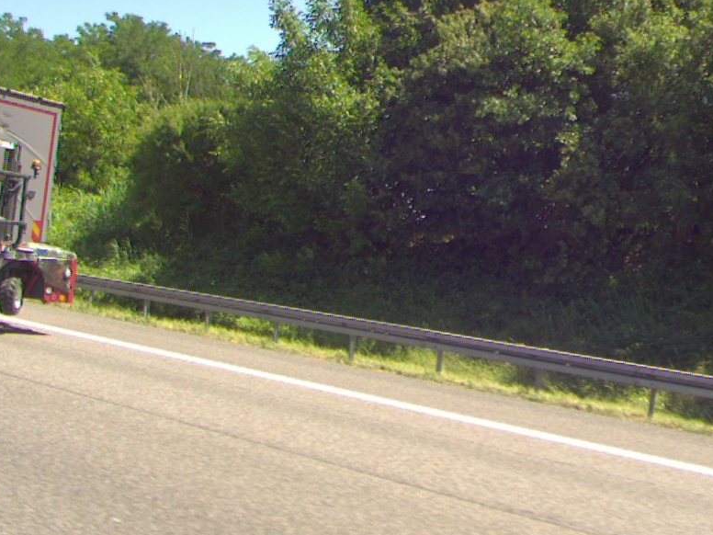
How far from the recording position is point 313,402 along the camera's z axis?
1102 centimetres

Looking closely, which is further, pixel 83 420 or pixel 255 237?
pixel 255 237

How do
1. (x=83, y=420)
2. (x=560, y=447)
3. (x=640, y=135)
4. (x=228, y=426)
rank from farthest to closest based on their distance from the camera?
(x=640, y=135), (x=560, y=447), (x=228, y=426), (x=83, y=420)

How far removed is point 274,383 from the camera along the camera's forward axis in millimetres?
12405

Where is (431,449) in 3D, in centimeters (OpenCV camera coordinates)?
(72, 166, 851)

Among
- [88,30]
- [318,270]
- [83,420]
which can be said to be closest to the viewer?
[83,420]

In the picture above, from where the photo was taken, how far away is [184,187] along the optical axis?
28.2 m

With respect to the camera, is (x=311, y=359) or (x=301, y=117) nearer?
(x=311, y=359)

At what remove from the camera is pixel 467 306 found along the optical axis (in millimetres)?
20351

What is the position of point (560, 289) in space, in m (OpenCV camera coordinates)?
(4.59, 0.46, 20.02)

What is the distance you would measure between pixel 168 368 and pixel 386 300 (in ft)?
32.6

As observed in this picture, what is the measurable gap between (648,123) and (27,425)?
49.9 ft

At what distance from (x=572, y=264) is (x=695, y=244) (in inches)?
121

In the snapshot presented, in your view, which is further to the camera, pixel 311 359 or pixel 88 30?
pixel 88 30

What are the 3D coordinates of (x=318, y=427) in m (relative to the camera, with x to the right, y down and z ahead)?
(-0.35, 1.55, 9.18)

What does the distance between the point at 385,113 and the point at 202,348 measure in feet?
29.1

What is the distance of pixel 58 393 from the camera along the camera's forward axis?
9545 millimetres

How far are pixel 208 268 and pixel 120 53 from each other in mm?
36954

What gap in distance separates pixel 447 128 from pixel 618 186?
14.9 ft

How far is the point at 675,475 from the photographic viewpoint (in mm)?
8602

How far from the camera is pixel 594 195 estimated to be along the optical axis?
19203mm

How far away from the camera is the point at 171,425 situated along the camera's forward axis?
8.48 meters

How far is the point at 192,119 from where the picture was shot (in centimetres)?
2807
